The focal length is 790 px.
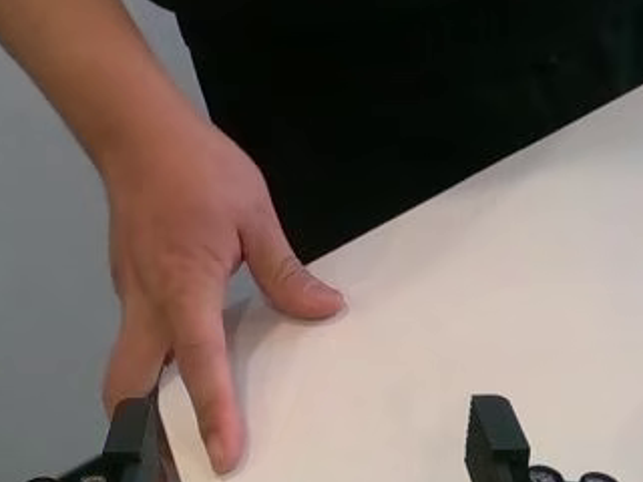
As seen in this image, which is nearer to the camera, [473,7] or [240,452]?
[240,452]

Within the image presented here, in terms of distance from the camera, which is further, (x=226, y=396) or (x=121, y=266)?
(x=121, y=266)

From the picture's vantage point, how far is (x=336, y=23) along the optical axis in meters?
0.442

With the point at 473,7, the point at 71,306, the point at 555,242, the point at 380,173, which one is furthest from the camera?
the point at 71,306

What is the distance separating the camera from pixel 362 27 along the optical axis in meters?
0.442

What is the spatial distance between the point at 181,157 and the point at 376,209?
0.215 meters

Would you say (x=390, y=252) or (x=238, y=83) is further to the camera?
(x=238, y=83)

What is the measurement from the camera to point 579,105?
1.557 feet

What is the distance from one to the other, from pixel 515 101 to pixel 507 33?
43 mm

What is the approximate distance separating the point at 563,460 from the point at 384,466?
60 mm

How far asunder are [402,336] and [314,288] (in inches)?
1.80

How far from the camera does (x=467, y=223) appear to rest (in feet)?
1.220

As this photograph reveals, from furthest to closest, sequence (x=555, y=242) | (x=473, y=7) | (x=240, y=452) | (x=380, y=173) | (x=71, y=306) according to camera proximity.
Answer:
(x=71, y=306), (x=380, y=173), (x=473, y=7), (x=555, y=242), (x=240, y=452)

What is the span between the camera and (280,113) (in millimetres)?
508

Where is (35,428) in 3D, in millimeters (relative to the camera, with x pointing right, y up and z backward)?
(-523, -343, -1410)

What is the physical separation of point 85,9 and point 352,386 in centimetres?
19.9

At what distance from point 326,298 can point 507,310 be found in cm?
7.8

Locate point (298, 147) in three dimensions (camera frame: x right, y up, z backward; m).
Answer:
(-0.016, 0.061, -0.517)

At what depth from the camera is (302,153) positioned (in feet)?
1.700

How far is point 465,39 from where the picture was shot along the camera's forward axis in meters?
0.443

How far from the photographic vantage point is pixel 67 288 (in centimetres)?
131.7

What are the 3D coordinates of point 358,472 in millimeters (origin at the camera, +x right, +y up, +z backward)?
(13, -80, -277)

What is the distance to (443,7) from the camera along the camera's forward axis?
1.403 ft
